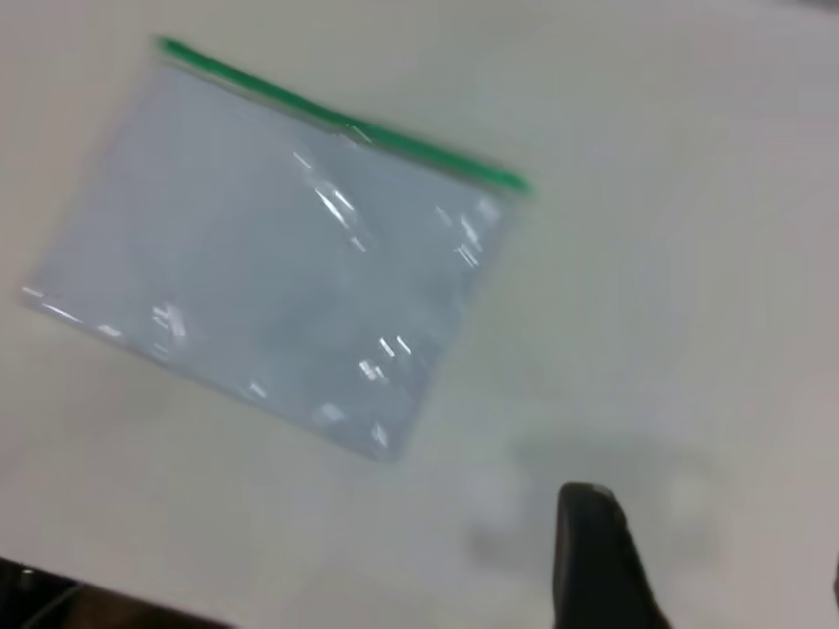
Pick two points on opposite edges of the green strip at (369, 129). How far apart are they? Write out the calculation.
True size ≈ 31.9 cm
Edges: (158, 47), (530, 192)
Size in pixels = √((530 - 158)² + (192 - 47)²) = 399 px
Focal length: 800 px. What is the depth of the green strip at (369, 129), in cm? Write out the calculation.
Distance = focal length × true size / size in pixels = 800 × 31.9 / 399 = 64.0 cm
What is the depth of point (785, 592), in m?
0.55
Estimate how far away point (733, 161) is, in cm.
60.1
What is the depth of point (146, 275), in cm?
61.5
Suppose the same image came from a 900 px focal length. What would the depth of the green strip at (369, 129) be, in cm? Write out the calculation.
Distance = focal length × true size / size in pixels = 900 × 31.9 / 399 = 72.0 cm
